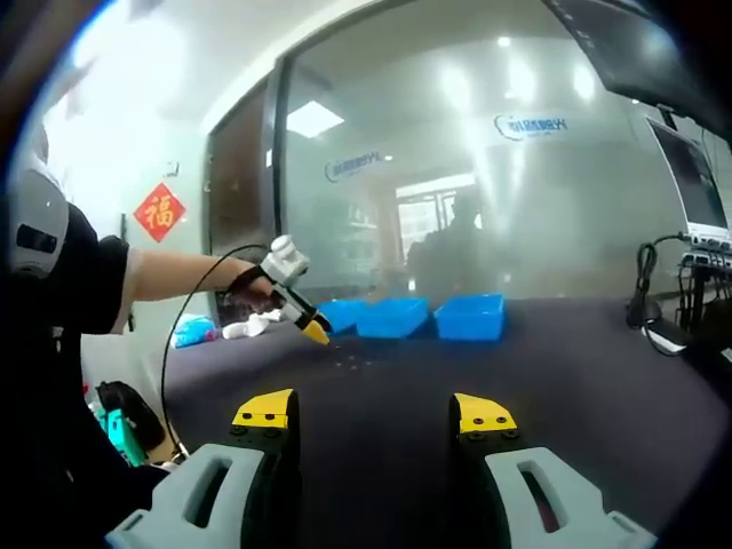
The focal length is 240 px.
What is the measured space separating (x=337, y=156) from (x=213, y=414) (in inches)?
35.40

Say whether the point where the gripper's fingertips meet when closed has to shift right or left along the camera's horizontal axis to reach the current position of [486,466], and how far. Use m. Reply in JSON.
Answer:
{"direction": "right", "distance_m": 0.020}

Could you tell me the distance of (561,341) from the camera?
28.8 centimetres

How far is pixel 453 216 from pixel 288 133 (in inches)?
34.43

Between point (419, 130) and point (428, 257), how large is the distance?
0.43 meters

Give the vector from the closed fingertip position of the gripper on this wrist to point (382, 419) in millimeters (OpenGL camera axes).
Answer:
(-8, -74, -75)

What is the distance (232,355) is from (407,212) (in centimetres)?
62.7

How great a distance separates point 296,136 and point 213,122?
1225mm

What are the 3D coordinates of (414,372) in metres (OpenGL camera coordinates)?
(0.047, -0.118, -0.299)

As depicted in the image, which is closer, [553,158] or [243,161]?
[553,158]

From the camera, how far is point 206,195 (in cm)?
143.2

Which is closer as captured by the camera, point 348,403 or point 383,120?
point 348,403

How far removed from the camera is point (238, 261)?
379 mm

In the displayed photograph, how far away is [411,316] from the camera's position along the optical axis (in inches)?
18.36

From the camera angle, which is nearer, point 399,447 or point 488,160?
point 399,447

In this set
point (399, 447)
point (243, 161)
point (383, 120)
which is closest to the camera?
point (399, 447)

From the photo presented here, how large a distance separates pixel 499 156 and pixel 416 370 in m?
0.64

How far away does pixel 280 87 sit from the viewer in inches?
36.52

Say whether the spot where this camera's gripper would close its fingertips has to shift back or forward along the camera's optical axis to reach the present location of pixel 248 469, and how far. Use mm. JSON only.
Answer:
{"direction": "back", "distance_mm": 84}

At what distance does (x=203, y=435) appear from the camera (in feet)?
0.52

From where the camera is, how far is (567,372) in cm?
20.2

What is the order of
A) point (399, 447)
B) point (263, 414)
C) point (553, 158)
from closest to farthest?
point (263, 414)
point (399, 447)
point (553, 158)

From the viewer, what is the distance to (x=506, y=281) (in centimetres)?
62.9

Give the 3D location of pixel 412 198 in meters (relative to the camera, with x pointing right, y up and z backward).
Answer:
(0.105, 0.262, -0.726)

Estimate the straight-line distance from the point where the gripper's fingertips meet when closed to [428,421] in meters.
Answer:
0.10

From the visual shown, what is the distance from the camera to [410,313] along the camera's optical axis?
1.512 ft

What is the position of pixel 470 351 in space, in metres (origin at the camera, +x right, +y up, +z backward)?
(0.138, -0.105, -0.335)
